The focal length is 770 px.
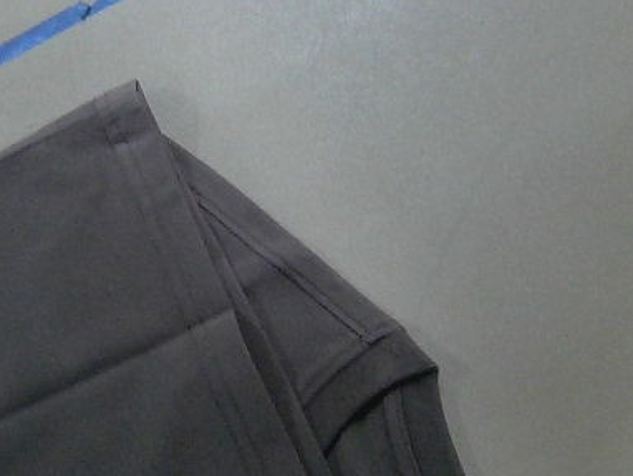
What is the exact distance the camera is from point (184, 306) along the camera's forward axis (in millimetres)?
318

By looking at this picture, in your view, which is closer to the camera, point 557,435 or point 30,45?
point 557,435

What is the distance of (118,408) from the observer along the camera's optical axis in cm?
31.0

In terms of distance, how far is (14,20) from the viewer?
36.1 centimetres

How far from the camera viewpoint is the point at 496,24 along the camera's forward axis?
1.111ft

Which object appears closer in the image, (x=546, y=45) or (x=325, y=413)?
(x=325, y=413)

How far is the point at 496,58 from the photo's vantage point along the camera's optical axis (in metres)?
0.34

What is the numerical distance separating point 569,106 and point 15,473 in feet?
0.90

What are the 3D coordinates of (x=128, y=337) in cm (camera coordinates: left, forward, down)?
(7.9, 31.7, 4.2)

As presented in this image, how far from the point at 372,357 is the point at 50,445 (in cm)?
13.7

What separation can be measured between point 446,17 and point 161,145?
0.14m

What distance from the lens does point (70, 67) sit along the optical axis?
35.2 cm

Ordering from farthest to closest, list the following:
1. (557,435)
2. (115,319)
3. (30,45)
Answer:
(30,45), (115,319), (557,435)

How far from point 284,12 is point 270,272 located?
12.1cm

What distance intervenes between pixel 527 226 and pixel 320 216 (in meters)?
0.08

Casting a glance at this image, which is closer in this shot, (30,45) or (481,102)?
(481,102)

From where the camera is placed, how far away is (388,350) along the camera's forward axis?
12.10 inches

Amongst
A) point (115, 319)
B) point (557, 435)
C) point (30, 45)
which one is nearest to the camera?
point (557, 435)

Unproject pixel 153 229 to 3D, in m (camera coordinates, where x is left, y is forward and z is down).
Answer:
(0.071, 0.328, -0.004)

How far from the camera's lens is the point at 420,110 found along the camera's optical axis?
0.33 metres

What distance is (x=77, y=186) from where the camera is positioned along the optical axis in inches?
13.23

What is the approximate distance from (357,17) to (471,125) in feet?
0.23

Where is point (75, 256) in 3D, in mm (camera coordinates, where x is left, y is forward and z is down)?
(105, 328, 8)
